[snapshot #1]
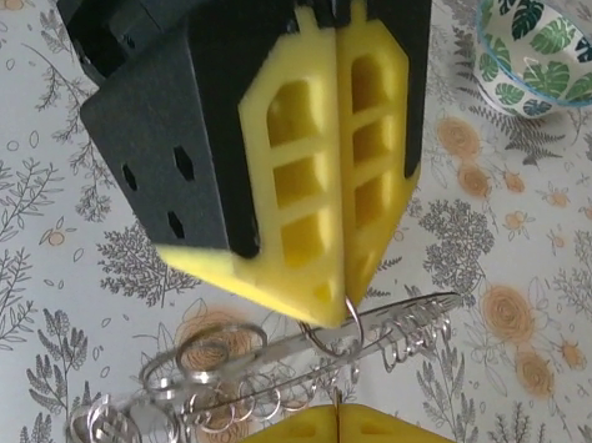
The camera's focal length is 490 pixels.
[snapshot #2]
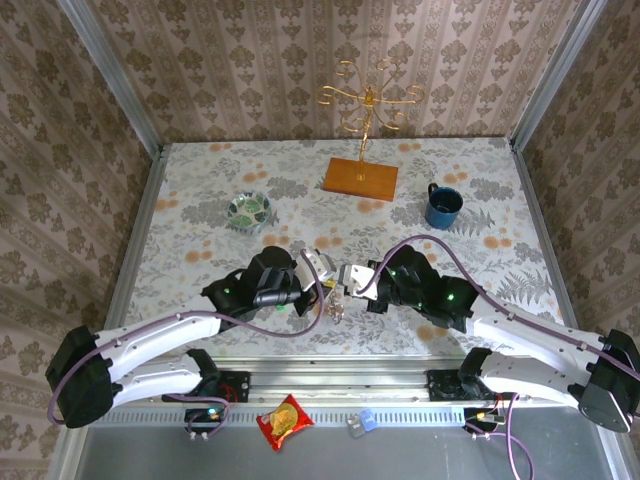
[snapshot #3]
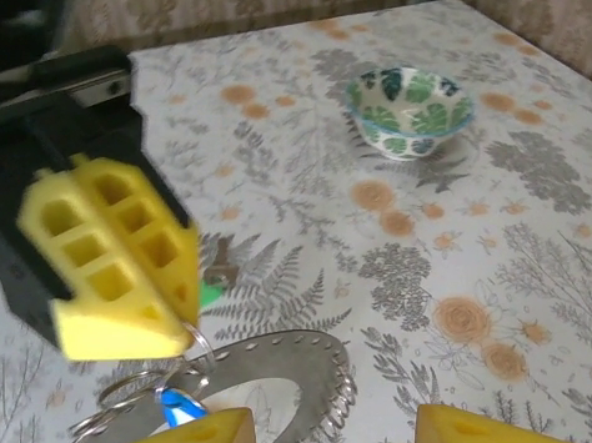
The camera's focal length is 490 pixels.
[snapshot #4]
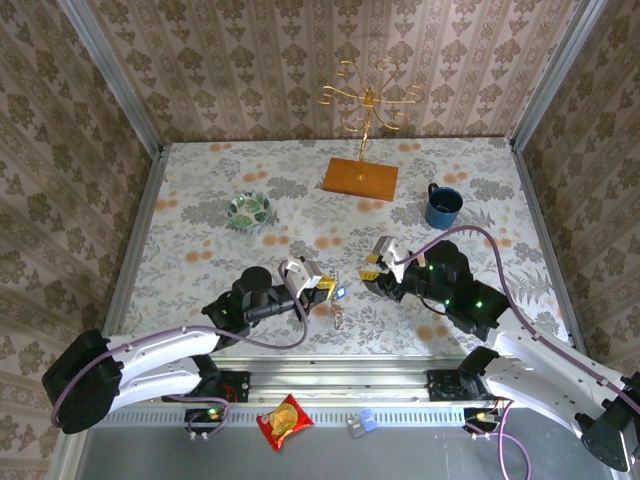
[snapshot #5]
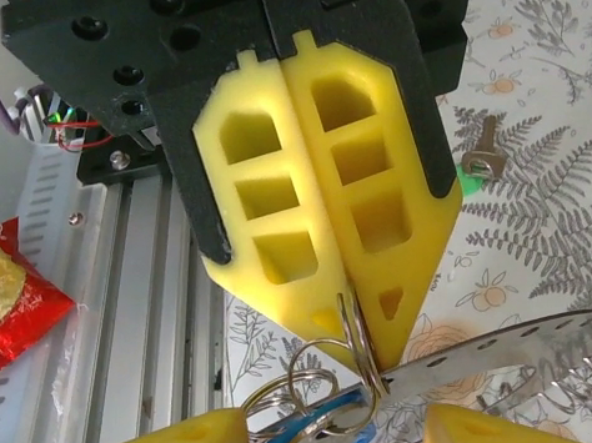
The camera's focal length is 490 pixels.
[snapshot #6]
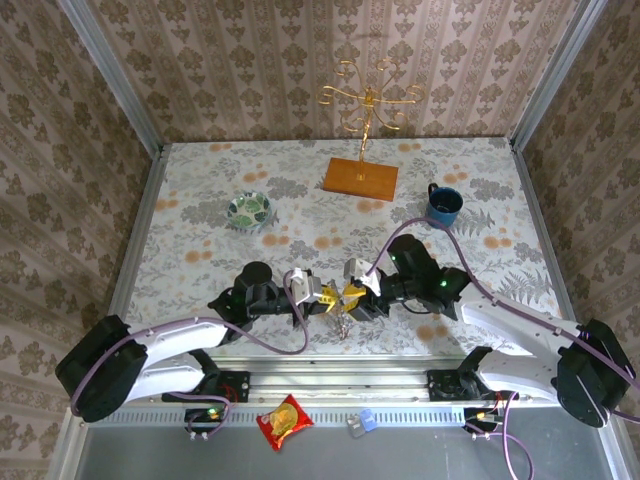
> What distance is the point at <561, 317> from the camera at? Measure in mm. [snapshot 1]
329 mm
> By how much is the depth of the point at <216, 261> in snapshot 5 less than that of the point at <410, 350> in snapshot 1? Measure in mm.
190 mm
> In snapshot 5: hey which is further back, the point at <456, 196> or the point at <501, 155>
The point at <501, 155>
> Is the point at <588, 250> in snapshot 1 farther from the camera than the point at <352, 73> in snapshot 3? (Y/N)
N
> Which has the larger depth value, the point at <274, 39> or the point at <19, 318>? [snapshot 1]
The point at <19, 318>
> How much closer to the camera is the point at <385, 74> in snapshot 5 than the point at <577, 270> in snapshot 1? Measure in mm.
264 mm
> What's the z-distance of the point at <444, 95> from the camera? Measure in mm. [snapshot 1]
406 mm
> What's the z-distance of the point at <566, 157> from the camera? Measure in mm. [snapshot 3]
496 mm
